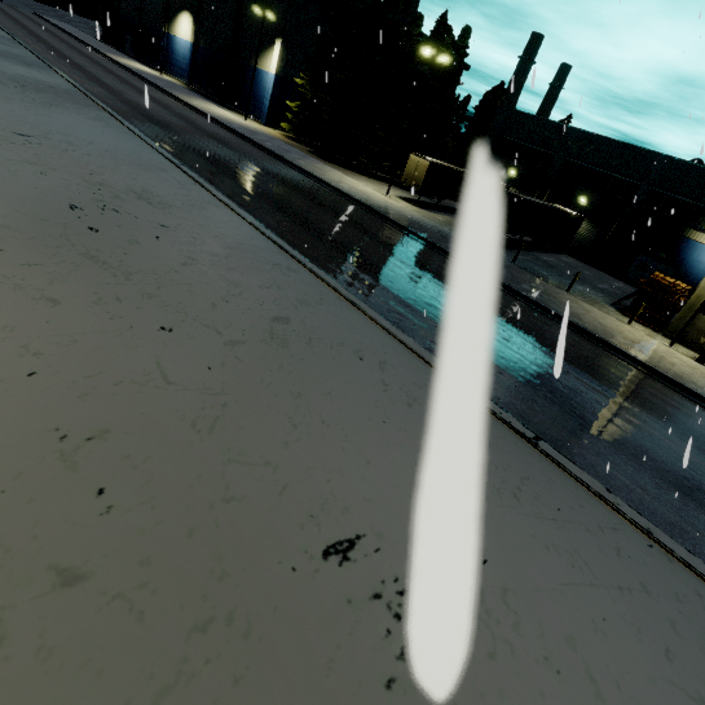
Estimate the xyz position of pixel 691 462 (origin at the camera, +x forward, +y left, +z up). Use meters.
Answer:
(10.99, -9.26, -2.99)

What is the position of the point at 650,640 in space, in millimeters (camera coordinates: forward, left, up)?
(755, -551, -532)

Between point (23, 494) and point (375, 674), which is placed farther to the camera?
point (23, 494)

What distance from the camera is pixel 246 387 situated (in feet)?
3.29

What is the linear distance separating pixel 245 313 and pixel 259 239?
2.37 feet

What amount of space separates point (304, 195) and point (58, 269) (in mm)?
23925

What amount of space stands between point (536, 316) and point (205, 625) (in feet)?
64.0

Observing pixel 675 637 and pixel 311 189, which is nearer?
pixel 675 637

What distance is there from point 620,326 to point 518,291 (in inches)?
229

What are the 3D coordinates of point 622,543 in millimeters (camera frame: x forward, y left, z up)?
(951, -633, -446)

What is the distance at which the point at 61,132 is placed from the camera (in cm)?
232

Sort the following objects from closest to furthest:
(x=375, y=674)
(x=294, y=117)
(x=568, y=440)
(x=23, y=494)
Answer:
(x=375, y=674), (x=23, y=494), (x=568, y=440), (x=294, y=117)

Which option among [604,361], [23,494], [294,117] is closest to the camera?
[23,494]

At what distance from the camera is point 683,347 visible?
2197 centimetres

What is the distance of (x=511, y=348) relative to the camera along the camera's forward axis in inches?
544

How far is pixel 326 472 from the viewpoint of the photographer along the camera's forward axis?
86cm

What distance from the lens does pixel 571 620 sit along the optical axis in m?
0.74

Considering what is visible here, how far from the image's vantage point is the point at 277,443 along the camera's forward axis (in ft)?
2.90

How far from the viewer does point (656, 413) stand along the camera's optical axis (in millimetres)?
13104

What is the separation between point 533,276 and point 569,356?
10.5 metres

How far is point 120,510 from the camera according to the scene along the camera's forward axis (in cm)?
66

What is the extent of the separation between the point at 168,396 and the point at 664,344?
85.6ft

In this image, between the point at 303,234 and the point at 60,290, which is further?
the point at 303,234
